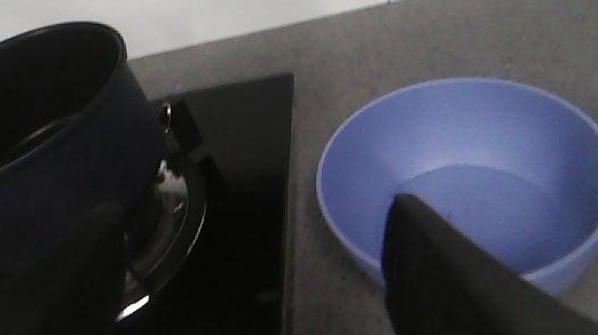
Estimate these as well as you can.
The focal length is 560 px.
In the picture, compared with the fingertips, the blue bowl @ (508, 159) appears higher.
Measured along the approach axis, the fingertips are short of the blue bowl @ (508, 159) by 21.1 cm.
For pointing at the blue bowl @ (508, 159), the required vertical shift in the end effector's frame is down.
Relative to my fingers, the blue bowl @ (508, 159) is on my right.
